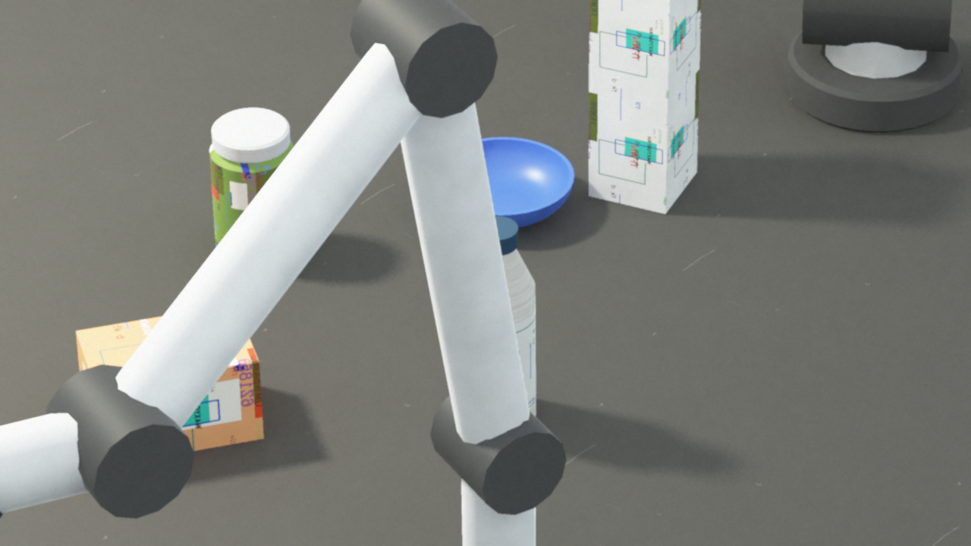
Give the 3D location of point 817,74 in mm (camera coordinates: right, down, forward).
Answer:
(262, -156, 2885)

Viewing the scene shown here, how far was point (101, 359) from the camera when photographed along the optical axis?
2519 millimetres

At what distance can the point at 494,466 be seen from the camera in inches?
86.67

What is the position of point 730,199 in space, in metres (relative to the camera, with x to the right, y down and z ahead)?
(0.188, -0.056, 2.800)

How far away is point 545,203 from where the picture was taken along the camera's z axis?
2.79m

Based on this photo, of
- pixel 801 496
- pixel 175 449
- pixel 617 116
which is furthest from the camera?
pixel 617 116

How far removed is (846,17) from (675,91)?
181 millimetres

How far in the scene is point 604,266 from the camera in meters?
2.73

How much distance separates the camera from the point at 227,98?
2931 millimetres

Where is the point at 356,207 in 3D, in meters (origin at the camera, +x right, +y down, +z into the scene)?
(-0.098, -0.050, 2.797)

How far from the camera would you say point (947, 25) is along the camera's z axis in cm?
283.1

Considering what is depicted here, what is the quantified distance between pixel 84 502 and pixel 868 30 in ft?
2.47

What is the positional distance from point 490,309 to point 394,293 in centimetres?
55.6

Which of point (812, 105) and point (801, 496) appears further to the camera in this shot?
point (812, 105)

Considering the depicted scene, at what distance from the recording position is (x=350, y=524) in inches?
97.33

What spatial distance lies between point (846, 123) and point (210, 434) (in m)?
0.63

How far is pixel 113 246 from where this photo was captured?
275.7cm

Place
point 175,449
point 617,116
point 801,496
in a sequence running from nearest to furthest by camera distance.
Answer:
point 175,449, point 801,496, point 617,116

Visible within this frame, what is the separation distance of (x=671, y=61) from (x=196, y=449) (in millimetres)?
472

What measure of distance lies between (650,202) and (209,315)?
0.86m

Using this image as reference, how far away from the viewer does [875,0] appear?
9.280 feet

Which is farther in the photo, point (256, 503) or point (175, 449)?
point (256, 503)
